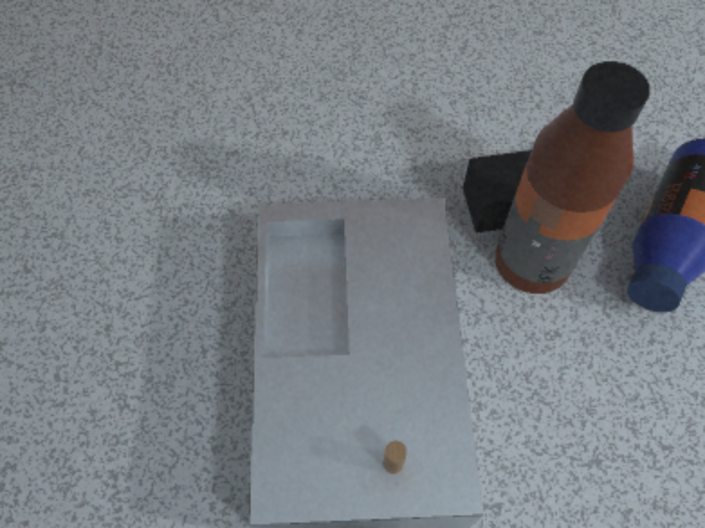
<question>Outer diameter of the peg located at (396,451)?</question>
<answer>1.0 cm</answer>
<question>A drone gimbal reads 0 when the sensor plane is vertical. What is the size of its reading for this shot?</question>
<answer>59 deg</answer>
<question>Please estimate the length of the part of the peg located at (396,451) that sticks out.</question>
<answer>2.5 cm</answer>
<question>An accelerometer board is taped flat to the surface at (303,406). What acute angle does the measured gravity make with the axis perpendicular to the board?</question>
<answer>0 deg</answer>
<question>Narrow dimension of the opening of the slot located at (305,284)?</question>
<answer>4.5 cm</answer>
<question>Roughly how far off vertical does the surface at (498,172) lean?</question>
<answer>90 deg</answer>
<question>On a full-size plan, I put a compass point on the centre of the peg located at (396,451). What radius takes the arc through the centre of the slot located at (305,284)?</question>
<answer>11.0 cm</answer>
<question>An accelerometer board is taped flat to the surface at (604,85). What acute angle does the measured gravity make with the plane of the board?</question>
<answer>90 deg</answer>
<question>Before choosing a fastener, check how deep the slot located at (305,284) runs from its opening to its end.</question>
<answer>1.6 cm</answer>
